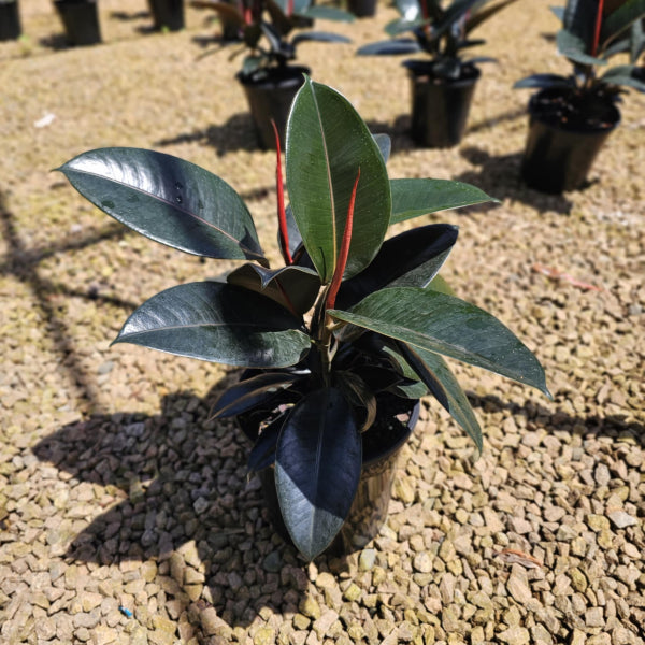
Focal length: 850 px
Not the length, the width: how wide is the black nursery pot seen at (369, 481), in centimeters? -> 20.6 centimeters
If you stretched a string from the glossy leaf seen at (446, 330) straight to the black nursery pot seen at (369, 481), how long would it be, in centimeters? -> 28.0 centimeters
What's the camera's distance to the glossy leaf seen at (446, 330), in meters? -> 0.752 meters
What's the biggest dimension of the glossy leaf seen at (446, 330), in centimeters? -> 19.5 centimeters
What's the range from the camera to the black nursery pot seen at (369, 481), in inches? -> 38.0 inches
